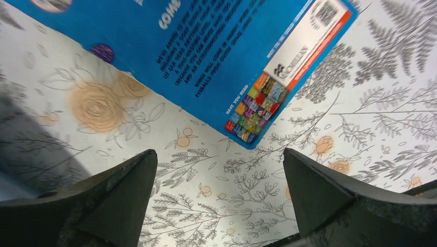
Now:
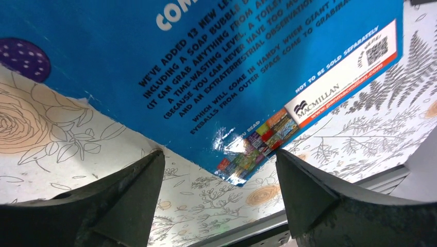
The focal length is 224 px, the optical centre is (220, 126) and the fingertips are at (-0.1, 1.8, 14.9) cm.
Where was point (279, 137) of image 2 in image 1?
[272, 100]
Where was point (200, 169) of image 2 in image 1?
[226, 149]
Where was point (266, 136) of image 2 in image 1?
[259, 99]
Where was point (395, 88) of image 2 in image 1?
[400, 52]
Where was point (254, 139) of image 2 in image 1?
[249, 102]
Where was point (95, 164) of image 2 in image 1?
[147, 142]
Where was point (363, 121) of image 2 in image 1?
[383, 93]
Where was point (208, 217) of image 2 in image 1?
[252, 213]
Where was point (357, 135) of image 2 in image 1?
[387, 110]
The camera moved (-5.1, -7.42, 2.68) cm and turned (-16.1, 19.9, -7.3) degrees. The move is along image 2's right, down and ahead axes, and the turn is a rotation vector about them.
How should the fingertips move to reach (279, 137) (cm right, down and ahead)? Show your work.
Match in image 1: (272, 100)
Lens distortion: small
With the camera's turn undone = (272, 100) rotated by (16.1, -19.9, 7.3) degrees = (201, 35)
Parallax in y = 35 - 137 = -102 px
Pixels from centre = 35 - 126 = -91 px
Depth = (focal length * move down - pixels from centre * move ahead) / parallax = (224 * (-7.42) - (-91) * 2.68) / (-102) = (-1662.08 - (-243.88)) / (-102) = -1418.2 / (-102) = 13.9 cm
Right of the camera = (x - centre x) * depth / focal length = (279 - 220) * 13.9 / 224 = 3.7 cm
Down from the camera = (y - centre y) * depth / focal length = (137 - 126) * 13.9 / 224 = 0.7 cm
From the fingertips = (right, down, depth) - fingertips = (3.7, 0.7, 13.9) - (-0.1, 1.8, 14.9) = (3.8, -1.1, -1.0) cm
Would closing now pinch that exact spot? maybe
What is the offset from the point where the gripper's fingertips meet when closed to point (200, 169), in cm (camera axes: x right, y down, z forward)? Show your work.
Match in image 1: (226, 149)
Lens distortion: small
With the camera's turn undone = (226, 149) rotated by (16.1, -19.9, 7.3) degrees = (146, 80)
Parallax in y = 80 - 169 = -89 px
Pixels from centre = 80 - 126 = -46 px
Depth = (focal length * move down - pixels from centre * move ahead) / parallax = (224 * (-7.42) - (-46) * 2.68) / (-89) = (-1662.08 - (-123.28)) / (-89) = -1538.8 / (-89) = 17.3 cm
Right of the camera = (x - centre x) * depth / focal length = (200 - 220) * 17.3 / 224 = -1.5 cm
Down from the camera = (y - centre y) * depth / focal length = (169 - 126) * 17.3 / 224 = 3.3 cm
From the fingertips = (right, down, depth) - fingertips = (-1.5, 3.3, 17.3) - (-0.1, 1.8, 14.9) = (-1.4, 1.5, 2.4) cm
Would closing now pinch that exact spot? no
